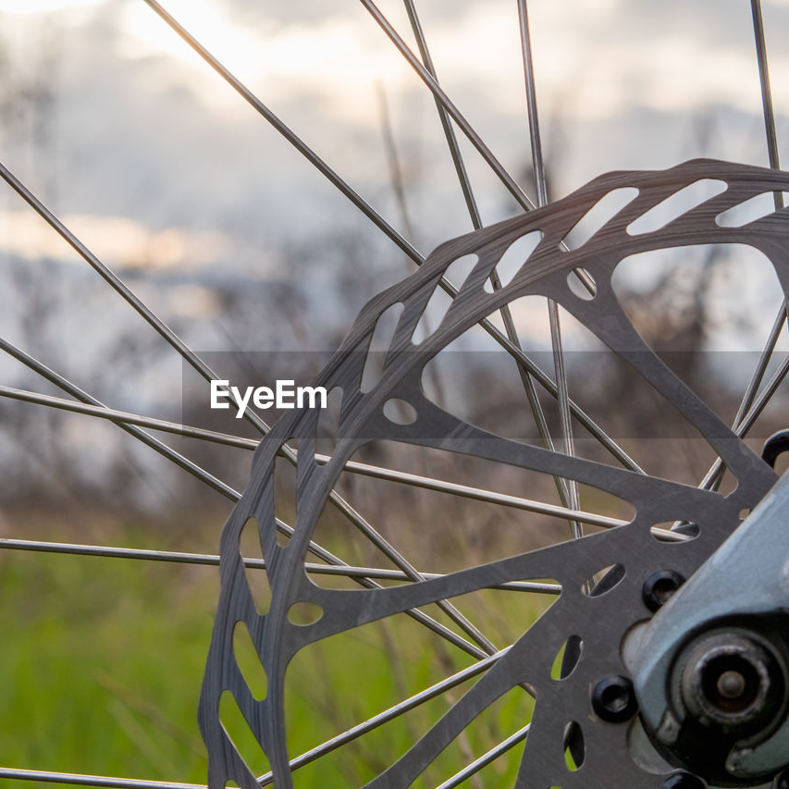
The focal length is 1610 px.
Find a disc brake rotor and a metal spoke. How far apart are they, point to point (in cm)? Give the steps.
Disc brake rotor: at (561, 563), depth: about 24.5 cm
Metal spoke: at (389, 713), depth: about 26.7 cm
Difference across the image: about 3.7 cm
Depth difference = 26.7 - 24.5 = 2.2 cm
Distance = sqrt(difference across the image^2 + depth difference^2) = sqrt(3.7^2 + 2.2^2) = 4.3 cm
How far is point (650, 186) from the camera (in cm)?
25.2
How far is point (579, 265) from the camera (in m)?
0.251
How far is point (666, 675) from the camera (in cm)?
23.2
